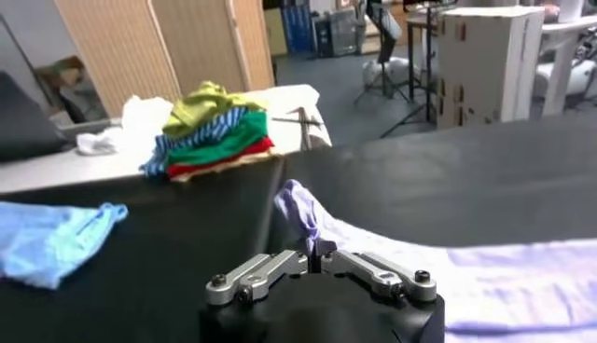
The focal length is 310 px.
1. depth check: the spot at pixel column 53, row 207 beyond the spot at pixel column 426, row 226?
Yes.
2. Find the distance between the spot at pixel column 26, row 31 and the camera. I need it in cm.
302.7
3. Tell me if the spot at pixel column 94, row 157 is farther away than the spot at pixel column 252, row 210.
Yes.
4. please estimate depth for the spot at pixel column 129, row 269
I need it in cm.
40.5
